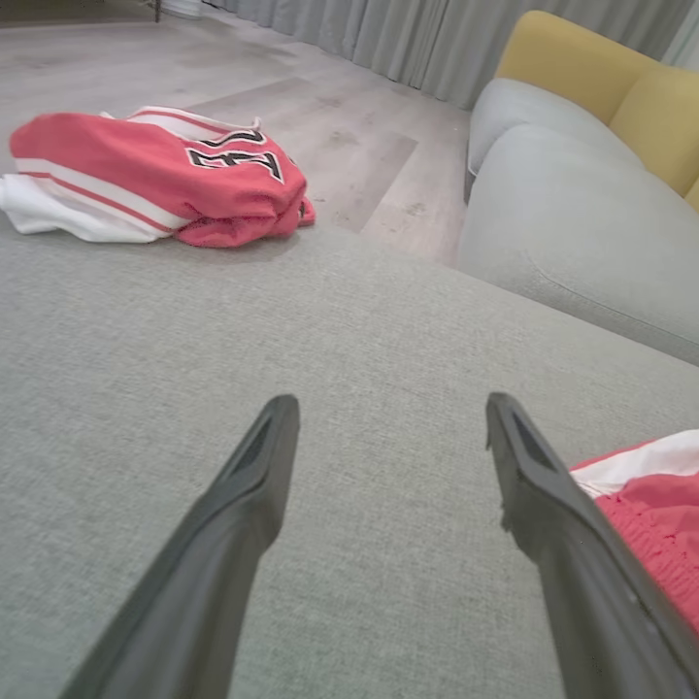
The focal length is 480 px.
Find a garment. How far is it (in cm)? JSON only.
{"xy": [150, 176], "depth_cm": 28.5}
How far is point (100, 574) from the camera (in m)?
0.16
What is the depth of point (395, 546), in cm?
19.6
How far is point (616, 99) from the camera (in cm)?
237.9
